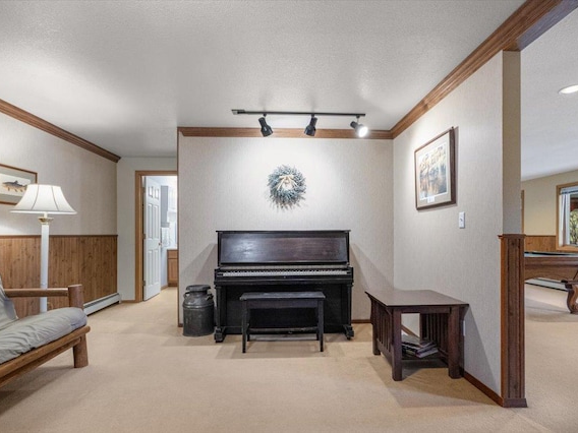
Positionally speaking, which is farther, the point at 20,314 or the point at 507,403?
the point at 20,314

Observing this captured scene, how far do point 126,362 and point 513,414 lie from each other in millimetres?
2837

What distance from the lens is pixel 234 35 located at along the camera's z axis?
81.4 inches

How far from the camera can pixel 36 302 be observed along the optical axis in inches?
141

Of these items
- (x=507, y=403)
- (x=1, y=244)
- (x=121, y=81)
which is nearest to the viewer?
(x=507, y=403)

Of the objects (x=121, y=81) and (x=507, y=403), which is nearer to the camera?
(x=507, y=403)

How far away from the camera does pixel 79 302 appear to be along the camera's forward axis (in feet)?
9.29

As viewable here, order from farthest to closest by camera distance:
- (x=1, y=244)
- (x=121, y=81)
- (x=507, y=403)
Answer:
1. (x=1, y=244)
2. (x=121, y=81)
3. (x=507, y=403)

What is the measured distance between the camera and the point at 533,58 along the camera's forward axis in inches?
92.4

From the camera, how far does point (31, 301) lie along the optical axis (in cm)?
352

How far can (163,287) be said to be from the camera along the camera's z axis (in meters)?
6.88

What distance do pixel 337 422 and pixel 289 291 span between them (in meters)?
1.73

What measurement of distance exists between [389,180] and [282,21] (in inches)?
97.6

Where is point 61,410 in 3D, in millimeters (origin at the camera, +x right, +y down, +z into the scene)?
(-1397, 1192, 2115)

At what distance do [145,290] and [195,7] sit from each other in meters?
4.64

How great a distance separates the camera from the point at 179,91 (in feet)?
9.52

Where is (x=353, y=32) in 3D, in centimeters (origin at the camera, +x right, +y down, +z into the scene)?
(39, -112, 203)

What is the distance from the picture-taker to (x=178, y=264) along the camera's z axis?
12.7ft

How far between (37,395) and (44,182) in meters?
2.42

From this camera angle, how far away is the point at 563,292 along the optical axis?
600 centimetres

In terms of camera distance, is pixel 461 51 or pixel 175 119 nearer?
pixel 461 51

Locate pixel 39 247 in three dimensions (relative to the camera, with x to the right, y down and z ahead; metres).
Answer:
(-2.71, 0.34, 3.74)

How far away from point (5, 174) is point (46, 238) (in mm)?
741
